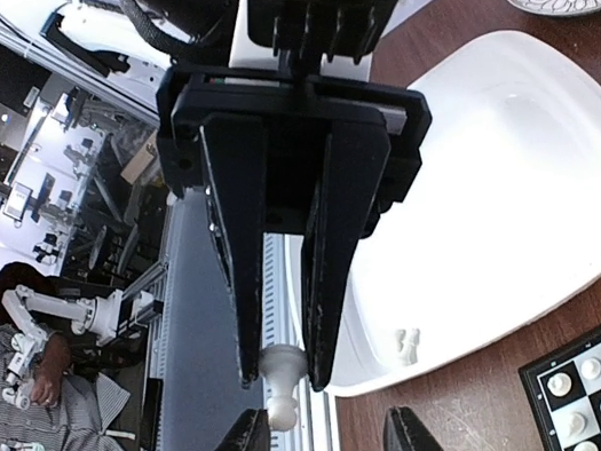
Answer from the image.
Prompt: Seen from the camera, which is farther off, point (161, 294) or point (109, 264)?
Response: It's point (109, 264).

Prompt: If I drew a straight line from point (109, 264) to point (487, 435), how long would it be?
Response: 265.5 cm or so.

Prompt: Give the 3D distance separating point (161, 294) and point (228, 199).
Response: Roughly 86.3 cm in a straight line.

Prompt: which one is more distant point (476, 325) or point (577, 92)
Response: I'd go with point (476, 325).

Prompt: Of the two, point (487, 435) and point (228, 199), which is closest to the camera?
Response: Point (228, 199) is closer.

